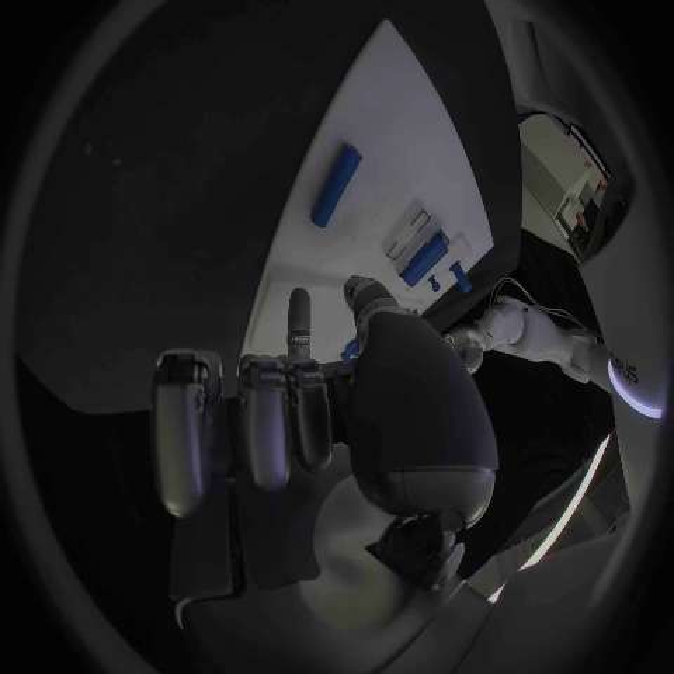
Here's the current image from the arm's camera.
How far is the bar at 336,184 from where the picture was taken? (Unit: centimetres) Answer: 10.8 cm
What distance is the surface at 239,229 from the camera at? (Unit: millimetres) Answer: 124 mm
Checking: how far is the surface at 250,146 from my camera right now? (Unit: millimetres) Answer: 85 mm
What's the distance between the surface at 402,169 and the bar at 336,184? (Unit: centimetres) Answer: 6.5 cm
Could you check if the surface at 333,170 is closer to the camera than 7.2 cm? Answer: no
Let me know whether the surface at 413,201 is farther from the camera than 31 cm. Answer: no
